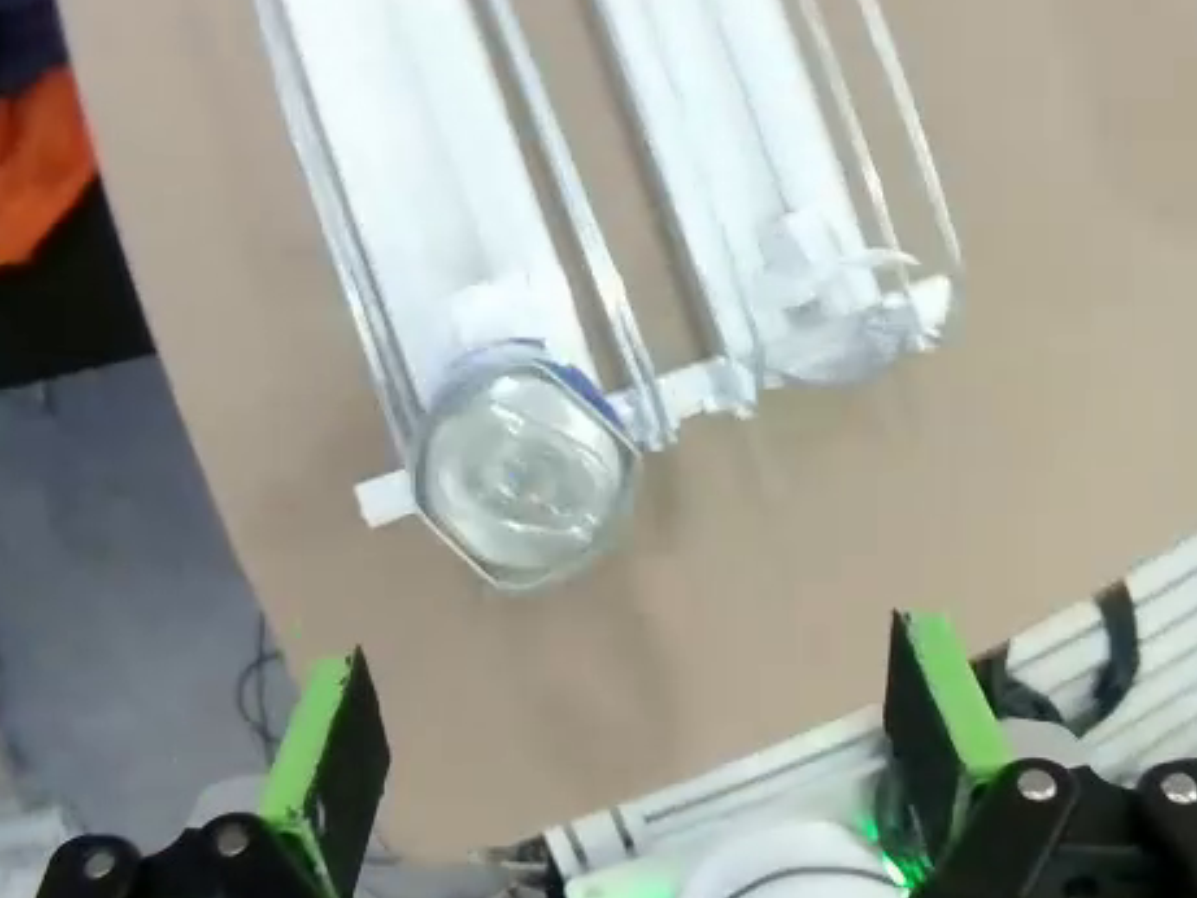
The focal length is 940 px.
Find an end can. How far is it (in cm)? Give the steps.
Location: (520, 484)
Edges: (441, 385), (603, 547)
Size in pixels = √((603 − 441)² + (547 − 385)²) = 229 px
Physical size ≈ 5.3 cm
Distance = focal length × physical size ÷ size in pixels = 940 × 5.3 ÷ 229 = 21.8 cm
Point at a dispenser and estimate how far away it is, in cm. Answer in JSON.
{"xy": [388, 66], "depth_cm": 32.8}
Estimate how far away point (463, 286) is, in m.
0.339
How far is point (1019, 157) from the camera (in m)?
0.367
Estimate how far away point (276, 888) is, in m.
0.088
